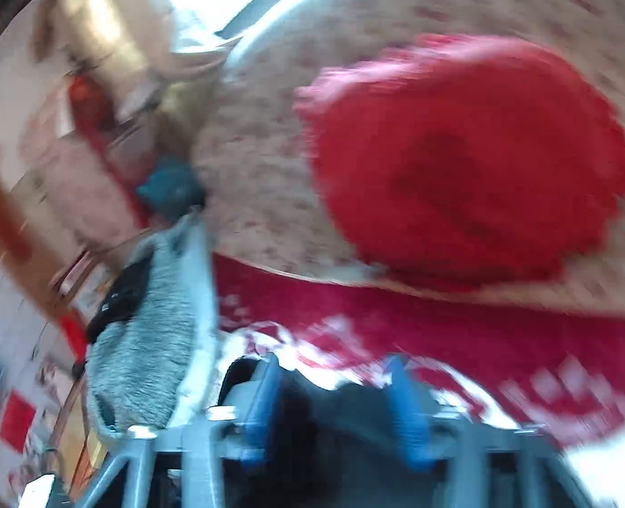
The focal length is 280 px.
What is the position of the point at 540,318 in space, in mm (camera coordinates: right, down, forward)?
(212, 53, 190)

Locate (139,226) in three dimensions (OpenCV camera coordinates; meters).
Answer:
(-0.669, -0.126, 0.929)

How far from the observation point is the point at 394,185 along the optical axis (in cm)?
29.0

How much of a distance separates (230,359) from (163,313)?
0.165 m

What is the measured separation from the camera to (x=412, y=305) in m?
0.297

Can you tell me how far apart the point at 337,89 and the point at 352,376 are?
0.331 m

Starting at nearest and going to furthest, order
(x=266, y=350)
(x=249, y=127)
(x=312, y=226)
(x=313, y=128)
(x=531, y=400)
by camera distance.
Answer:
(x=531, y=400) → (x=313, y=128) → (x=266, y=350) → (x=312, y=226) → (x=249, y=127)

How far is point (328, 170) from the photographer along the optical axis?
0.345 metres

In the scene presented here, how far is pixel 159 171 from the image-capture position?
88.1 cm

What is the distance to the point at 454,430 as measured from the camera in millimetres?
60

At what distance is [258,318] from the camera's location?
463 mm

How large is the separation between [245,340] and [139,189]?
2.527 ft

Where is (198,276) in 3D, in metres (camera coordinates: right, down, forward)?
(-0.225, 0.040, 0.516)

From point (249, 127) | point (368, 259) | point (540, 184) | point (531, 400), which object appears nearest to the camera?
point (531, 400)

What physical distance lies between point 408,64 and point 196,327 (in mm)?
497

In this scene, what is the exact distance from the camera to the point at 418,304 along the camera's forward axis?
294 millimetres

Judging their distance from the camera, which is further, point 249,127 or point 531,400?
point 249,127

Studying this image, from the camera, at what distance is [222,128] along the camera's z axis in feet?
2.205

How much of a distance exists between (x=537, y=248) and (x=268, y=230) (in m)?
0.525

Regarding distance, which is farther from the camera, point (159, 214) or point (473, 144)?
point (159, 214)

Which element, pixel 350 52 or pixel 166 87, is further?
pixel 166 87

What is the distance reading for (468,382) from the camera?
189 millimetres

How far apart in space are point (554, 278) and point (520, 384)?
0.163 metres
